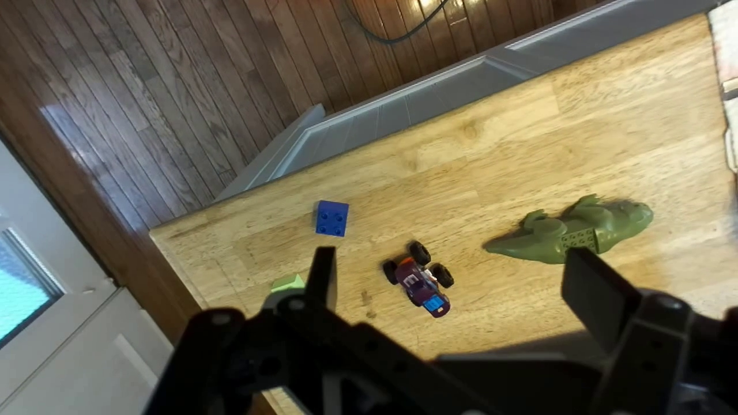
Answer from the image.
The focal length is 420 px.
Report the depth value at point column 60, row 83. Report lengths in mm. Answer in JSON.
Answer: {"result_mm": 1352}
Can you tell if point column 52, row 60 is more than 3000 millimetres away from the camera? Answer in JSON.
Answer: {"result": false}
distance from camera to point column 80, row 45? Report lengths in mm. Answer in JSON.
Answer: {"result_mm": 1298}
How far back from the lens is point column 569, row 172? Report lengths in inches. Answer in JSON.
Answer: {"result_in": 17.4}
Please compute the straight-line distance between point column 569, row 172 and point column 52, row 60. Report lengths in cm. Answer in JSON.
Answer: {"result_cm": 155.5}
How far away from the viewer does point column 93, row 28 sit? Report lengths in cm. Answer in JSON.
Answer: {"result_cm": 127.3}
